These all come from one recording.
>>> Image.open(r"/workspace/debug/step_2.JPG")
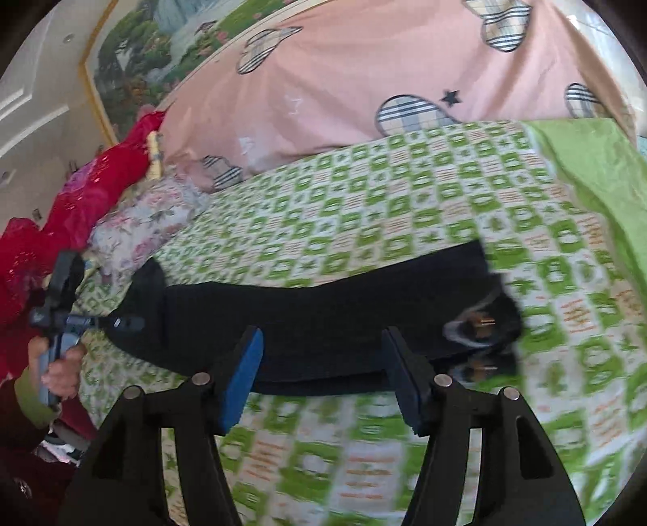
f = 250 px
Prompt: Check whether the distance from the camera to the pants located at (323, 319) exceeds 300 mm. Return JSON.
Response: {"answer": false}

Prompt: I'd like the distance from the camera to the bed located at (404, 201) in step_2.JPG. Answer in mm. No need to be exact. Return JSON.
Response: {"answer_mm": 346}

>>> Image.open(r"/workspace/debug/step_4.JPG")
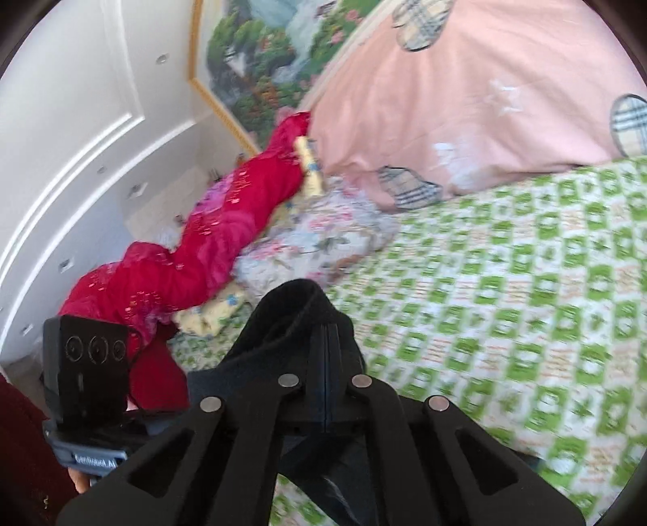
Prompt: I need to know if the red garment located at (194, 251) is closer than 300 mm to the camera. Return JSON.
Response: {"answer": false}

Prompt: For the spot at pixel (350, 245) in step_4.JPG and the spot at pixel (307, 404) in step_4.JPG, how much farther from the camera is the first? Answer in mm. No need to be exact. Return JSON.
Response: {"answer_mm": 531}

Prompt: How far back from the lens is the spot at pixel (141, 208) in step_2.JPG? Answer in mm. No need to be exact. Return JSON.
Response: {"answer_mm": 629}

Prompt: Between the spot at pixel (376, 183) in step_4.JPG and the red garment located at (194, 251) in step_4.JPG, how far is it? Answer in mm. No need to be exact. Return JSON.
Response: {"answer_mm": 529}

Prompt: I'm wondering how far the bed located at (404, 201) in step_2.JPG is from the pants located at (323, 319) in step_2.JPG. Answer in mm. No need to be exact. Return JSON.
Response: {"answer_mm": 222}

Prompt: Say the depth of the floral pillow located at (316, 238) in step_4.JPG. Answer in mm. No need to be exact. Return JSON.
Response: {"answer_mm": 633}

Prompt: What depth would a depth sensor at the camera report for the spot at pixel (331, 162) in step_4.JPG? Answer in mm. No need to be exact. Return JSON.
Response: {"answer_mm": 631}

